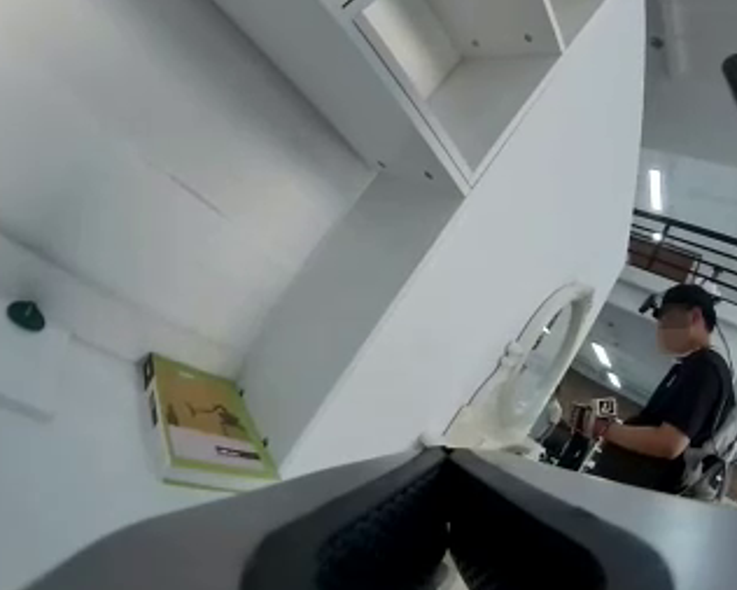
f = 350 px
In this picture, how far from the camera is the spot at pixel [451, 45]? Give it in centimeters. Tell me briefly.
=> 60.1 cm or so.
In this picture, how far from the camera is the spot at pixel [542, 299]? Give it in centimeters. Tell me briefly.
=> 124.4 cm or so.
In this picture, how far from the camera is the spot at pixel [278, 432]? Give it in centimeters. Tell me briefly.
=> 50.6 cm or so.
